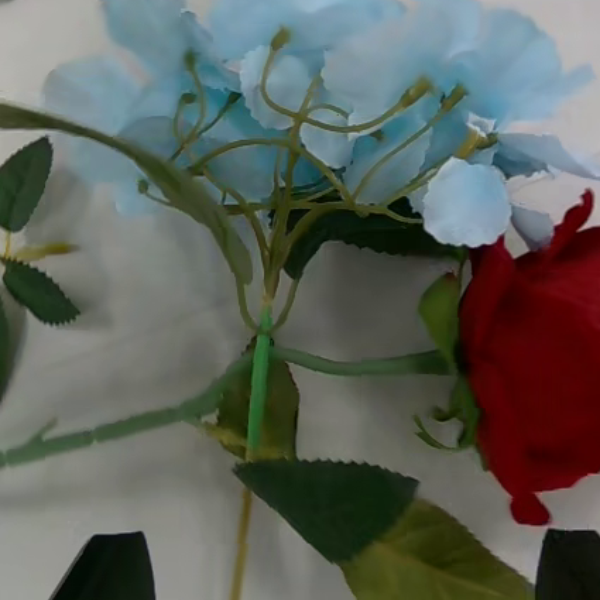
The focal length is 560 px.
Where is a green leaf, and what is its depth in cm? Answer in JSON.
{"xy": [429, 575], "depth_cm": 16.6}
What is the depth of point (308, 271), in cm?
22.3
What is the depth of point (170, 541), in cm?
19.4
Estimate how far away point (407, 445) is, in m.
0.195
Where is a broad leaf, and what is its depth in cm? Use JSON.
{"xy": [21, 182], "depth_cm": 24.0}
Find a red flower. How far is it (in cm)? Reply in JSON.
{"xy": [564, 362], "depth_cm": 13.3}
